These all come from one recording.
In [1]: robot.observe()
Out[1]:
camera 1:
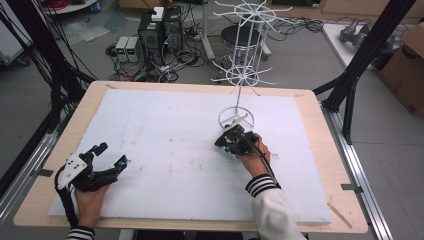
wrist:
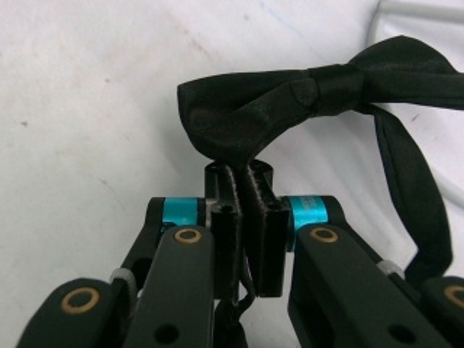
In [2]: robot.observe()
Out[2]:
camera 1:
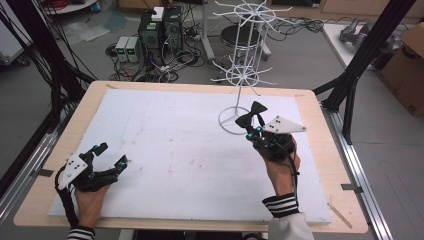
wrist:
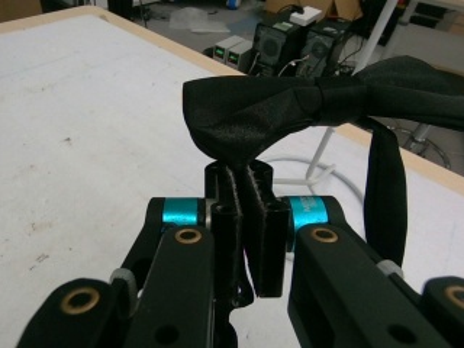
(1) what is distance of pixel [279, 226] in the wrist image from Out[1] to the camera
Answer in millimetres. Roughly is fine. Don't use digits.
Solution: eighty-one millimetres
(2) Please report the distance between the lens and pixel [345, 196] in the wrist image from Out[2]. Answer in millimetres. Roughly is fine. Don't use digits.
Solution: three hundred forty-one millimetres
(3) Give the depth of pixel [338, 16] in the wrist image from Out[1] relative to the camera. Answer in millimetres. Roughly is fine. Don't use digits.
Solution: one hundred fifty-six millimetres
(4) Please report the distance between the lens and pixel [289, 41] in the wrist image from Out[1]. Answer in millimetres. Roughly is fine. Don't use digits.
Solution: one hundred forty-nine millimetres
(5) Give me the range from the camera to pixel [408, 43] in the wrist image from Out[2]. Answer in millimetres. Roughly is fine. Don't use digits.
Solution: one thousand five hundred ninety-one millimetres
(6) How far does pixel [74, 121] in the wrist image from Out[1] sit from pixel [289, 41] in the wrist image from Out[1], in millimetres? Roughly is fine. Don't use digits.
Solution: one hundred three millimetres
